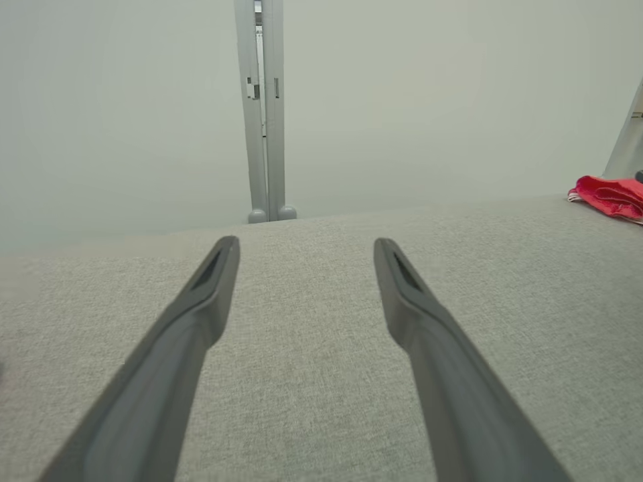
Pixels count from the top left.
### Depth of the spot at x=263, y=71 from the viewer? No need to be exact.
58 cm.

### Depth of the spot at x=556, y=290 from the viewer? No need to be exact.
28 cm.

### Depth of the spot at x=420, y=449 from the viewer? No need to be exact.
17 cm.

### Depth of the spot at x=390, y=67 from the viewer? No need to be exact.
64 cm.

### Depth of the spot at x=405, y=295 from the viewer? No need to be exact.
9 cm.

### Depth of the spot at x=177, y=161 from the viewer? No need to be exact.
61 cm.

